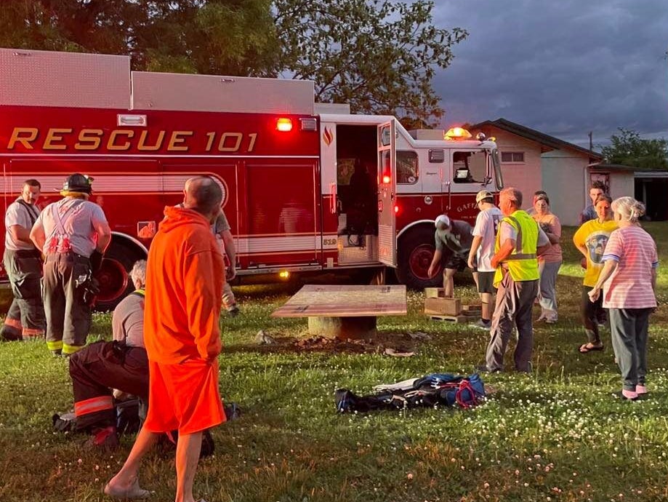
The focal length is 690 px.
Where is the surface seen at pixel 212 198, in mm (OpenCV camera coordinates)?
(-605, -263, 3474)

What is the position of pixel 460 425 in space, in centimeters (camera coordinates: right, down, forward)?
(87, 121, 476)

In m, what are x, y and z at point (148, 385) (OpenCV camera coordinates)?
(-1.10, 0.80, 4.13)

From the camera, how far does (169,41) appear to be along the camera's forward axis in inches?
582

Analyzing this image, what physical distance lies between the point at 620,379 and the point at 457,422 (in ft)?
6.64

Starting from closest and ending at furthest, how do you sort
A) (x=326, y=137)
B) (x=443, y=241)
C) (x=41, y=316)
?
(x=41, y=316)
(x=443, y=241)
(x=326, y=137)

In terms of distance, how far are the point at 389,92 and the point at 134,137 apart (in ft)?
44.7

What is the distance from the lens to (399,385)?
5.47 meters

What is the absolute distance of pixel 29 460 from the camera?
425 centimetres

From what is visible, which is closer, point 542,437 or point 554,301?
point 542,437

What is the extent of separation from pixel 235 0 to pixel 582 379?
11758mm

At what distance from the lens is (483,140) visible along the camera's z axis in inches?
508

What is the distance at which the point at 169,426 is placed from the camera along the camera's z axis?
3.45 metres

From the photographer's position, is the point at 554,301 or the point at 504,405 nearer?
the point at 504,405

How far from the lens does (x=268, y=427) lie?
4838 mm

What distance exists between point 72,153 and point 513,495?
7.98m

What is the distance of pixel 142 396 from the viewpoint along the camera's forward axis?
14.0 feet

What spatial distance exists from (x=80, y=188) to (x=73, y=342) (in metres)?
1.44

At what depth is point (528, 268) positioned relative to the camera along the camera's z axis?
6.07 meters

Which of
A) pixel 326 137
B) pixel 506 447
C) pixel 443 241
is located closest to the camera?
pixel 506 447

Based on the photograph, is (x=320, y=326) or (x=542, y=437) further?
(x=320, y=326)

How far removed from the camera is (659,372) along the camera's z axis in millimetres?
6256

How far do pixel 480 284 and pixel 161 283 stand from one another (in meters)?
5.74
